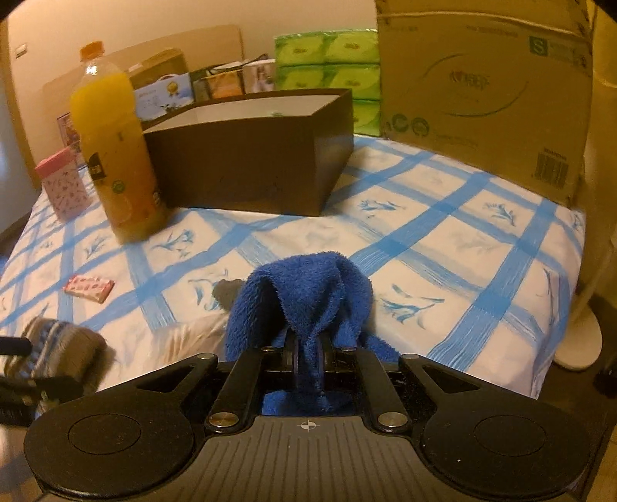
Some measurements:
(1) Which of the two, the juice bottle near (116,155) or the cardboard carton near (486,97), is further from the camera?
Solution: cardboard carton
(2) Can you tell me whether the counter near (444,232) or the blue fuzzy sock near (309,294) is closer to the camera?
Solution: blue fuzzy sock
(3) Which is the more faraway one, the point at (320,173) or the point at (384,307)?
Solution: point at (320,173)
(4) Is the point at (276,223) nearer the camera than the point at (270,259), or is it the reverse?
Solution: point at (270,259)
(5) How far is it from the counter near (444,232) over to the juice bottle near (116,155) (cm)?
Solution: 38.3
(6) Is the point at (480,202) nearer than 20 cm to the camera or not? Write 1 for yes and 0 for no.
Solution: 0
